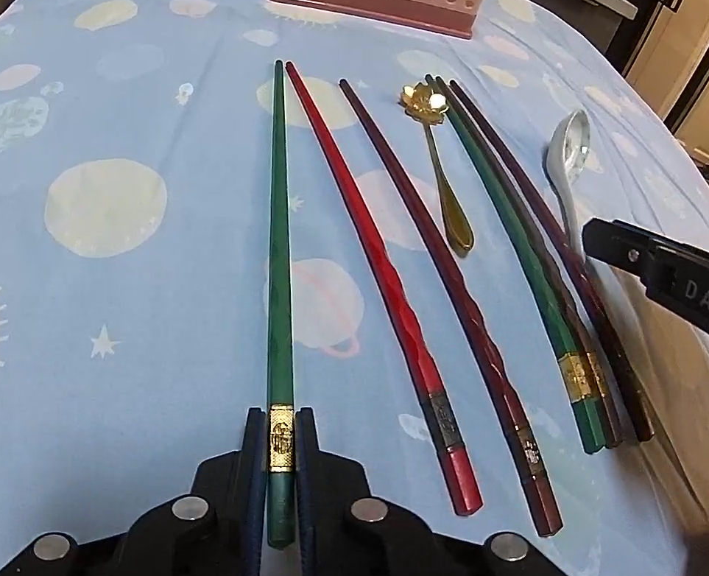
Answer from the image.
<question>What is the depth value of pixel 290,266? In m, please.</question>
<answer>0.158 meters or so.</answer>
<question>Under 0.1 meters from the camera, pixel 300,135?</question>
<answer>no</answer>
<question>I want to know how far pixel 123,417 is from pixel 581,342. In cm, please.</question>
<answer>Straight line: 17.2 centimeters.</answer>
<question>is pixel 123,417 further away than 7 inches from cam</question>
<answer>no</answer>
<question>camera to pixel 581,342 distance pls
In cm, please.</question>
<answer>About 17.3 centimeters.</answer>
